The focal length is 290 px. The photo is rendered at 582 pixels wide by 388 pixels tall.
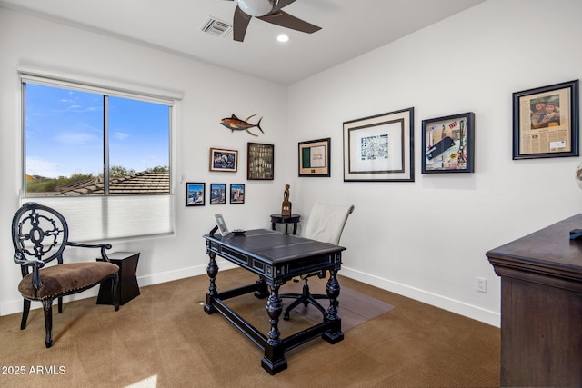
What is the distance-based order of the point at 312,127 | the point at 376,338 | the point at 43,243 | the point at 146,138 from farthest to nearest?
the point at 312,127 → the point at 146,138 → the point at 43,243 → the point at 376,338

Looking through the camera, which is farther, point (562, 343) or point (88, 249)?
point (88, 249)

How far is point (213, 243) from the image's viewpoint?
2.76m

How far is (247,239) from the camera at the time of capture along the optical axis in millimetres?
2689

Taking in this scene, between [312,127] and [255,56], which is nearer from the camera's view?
[255,56]

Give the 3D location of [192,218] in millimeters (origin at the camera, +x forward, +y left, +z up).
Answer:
(3902, 1341, -334)

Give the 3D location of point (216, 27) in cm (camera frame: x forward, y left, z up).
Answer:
(300, 77, 174)

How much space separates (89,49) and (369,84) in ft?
10.6

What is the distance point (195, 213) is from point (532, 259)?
12.3ft

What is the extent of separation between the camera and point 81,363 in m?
2.00

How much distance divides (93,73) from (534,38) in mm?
4235

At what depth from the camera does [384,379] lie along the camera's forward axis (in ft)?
6.11

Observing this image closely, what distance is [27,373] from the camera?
74.3 inches

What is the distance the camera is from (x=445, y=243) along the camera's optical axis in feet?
9.58

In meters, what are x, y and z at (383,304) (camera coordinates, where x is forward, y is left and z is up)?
(3.00, -0.97, -1.16)

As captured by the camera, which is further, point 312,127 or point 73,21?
point 312,127

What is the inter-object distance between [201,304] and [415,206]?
252 cm

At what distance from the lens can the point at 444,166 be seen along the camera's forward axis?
2854 mm

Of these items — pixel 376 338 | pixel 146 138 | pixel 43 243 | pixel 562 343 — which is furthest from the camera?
pixel 146 138

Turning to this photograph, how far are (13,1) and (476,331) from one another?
5.06 meters

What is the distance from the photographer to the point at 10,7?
2.72 metres

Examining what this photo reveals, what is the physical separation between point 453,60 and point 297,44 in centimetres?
167

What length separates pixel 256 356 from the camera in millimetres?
2102
